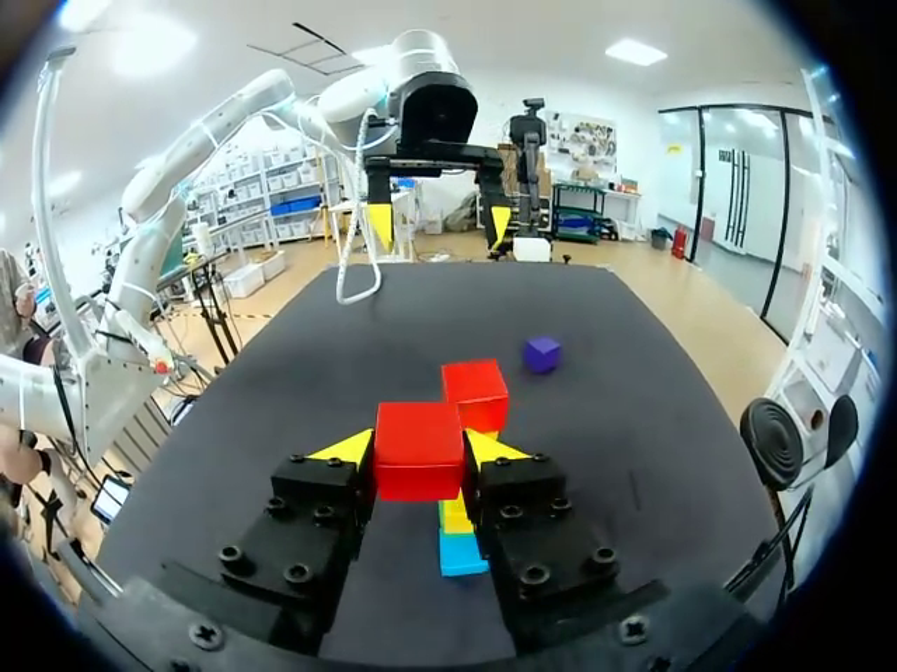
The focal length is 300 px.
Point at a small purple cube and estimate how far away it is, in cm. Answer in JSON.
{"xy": [543, 353], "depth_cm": 31.1}
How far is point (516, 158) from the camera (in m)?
2.189
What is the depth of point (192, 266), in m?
1.003
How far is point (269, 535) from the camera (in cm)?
4.8
